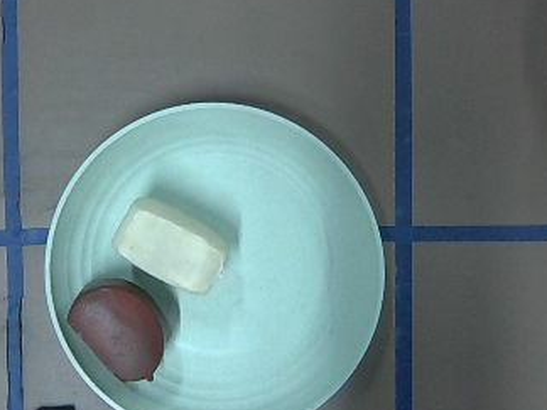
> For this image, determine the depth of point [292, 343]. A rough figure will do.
0.49 m
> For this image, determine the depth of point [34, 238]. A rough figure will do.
0.49 m
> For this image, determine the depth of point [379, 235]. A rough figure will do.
0.46 m
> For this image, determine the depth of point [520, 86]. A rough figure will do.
0.48 m
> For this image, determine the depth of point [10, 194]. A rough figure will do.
0.49 m
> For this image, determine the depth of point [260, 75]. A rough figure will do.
0.48 m
